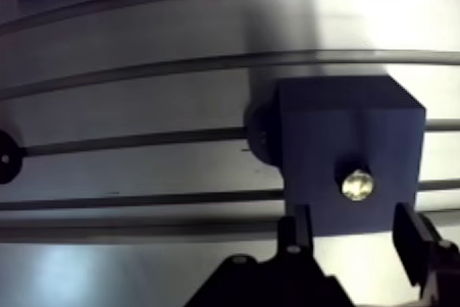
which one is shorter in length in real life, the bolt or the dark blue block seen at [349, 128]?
The bolt.
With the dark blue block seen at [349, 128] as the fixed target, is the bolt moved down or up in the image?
Up.
